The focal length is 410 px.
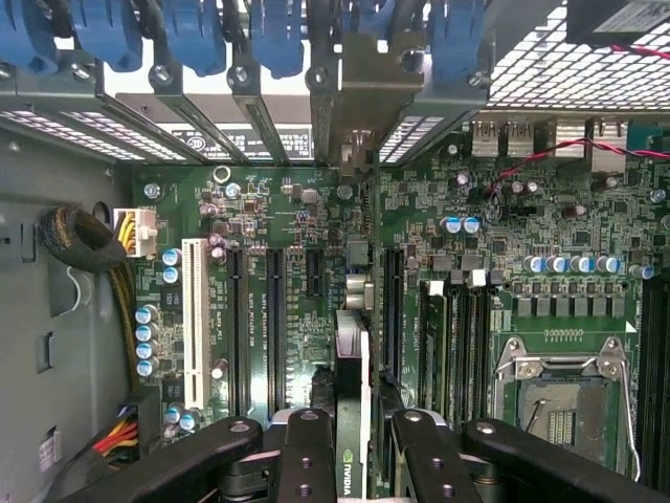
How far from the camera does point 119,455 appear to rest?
188 millimetres

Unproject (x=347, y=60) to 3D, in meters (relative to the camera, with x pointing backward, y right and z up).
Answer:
(-0.103, 0.003, 0.049)

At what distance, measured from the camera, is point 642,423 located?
0.228 metres

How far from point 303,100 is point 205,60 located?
29 mm

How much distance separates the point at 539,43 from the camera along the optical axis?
118 millimetres

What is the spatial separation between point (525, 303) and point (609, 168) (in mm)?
77

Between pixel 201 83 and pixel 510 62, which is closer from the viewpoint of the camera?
pixel 201 83

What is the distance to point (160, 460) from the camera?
84mm

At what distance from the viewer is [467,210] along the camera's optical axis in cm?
21.9

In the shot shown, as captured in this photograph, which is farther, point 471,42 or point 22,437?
point 22,437

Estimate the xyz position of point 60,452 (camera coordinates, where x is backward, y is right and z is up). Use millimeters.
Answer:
(-166, -112, -80)

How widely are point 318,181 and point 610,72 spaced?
0.130 m

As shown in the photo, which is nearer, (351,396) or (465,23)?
(465,23)

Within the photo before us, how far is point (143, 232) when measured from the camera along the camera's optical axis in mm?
196

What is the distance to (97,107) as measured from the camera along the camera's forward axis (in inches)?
4.52

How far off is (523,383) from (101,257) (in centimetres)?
21.7

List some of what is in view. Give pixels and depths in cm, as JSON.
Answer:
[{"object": "motherboard", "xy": [293, 210], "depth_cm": 21.7}, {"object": "gpu", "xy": [354, 398], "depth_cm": 13.4}]

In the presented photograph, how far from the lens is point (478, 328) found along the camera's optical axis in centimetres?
22.1
